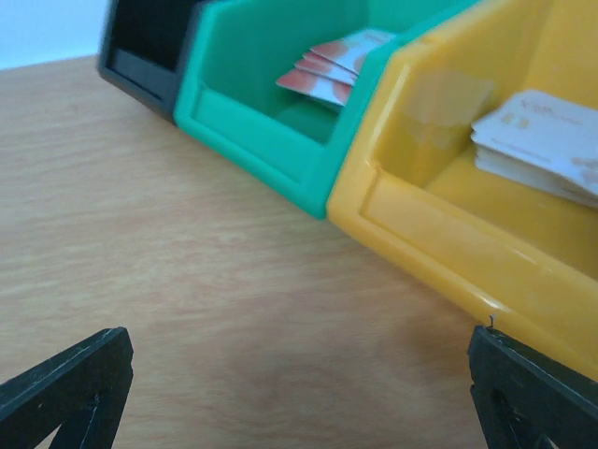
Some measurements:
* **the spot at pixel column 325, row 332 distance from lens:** 15 cm
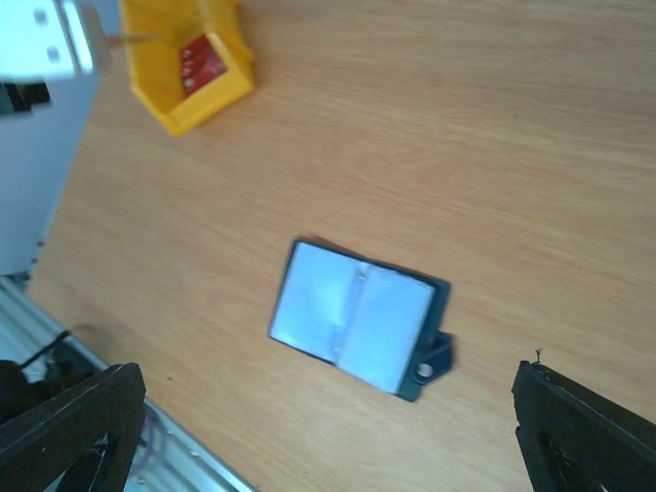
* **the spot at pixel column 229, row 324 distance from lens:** 43 cm
